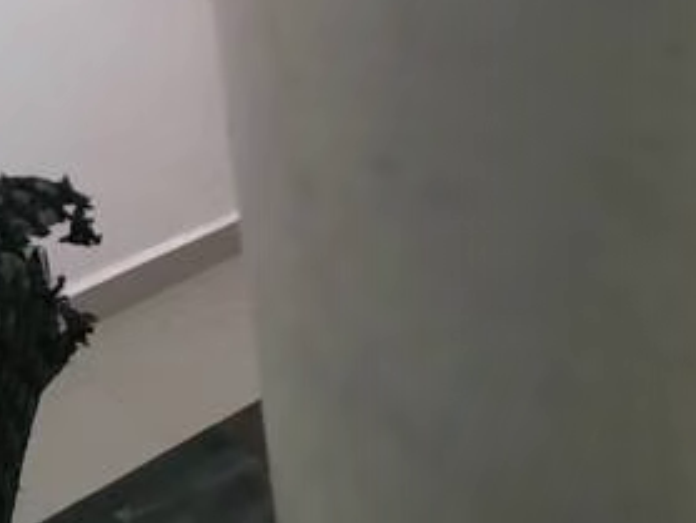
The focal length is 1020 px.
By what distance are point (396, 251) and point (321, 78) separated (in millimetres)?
11

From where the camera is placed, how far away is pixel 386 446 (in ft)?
0.218

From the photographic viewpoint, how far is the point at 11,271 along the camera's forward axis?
0.083m

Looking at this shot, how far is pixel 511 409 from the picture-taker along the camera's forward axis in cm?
6.2

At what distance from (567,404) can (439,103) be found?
19 mm

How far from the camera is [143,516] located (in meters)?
0.374

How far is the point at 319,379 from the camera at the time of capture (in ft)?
0.223

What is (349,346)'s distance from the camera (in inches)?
2.55

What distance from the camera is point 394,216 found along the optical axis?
5.9 centimetres

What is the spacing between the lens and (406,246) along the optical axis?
0.060 metres

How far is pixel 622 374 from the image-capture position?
60mm

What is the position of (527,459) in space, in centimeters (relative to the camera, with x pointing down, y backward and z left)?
(1.2, -6.3, -1.1)

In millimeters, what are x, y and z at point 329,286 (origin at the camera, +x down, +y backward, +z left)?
(1, -64, 1)

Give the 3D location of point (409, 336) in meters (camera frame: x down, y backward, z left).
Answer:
(0.004, -0.062, -0.004)
